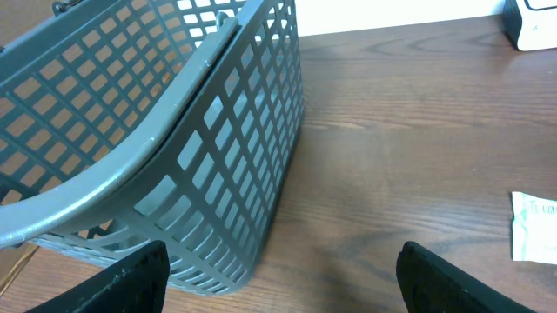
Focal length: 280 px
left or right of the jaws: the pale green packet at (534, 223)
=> right
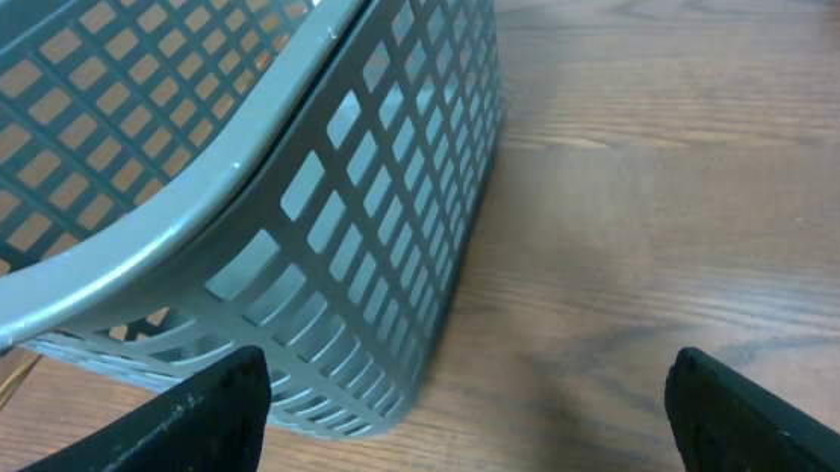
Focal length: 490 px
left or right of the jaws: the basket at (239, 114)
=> left
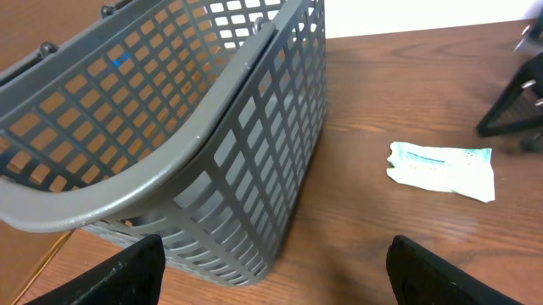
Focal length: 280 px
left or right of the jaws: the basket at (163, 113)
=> left
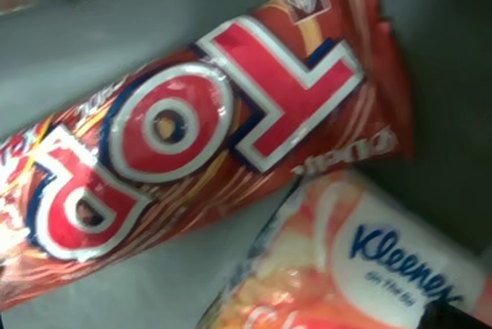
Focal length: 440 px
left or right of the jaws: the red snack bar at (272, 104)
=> right
